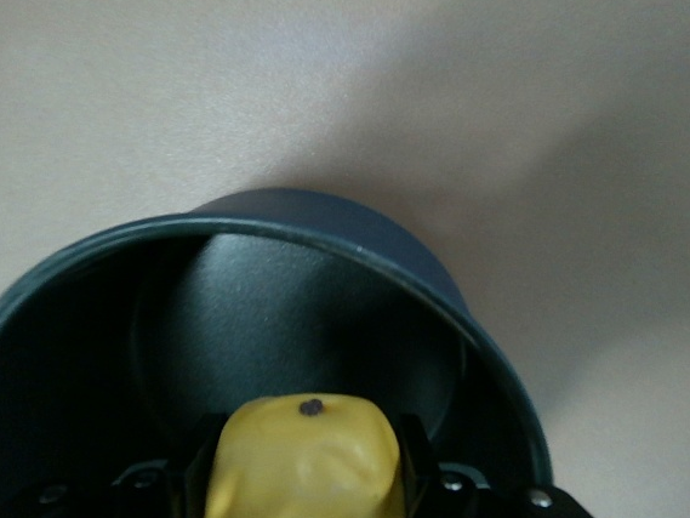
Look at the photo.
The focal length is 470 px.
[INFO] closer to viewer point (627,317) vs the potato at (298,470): the potato at (298,470)
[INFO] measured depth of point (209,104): 187 millimeters
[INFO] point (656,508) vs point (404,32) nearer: point (404,32)
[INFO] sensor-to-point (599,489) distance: 218 millimeters
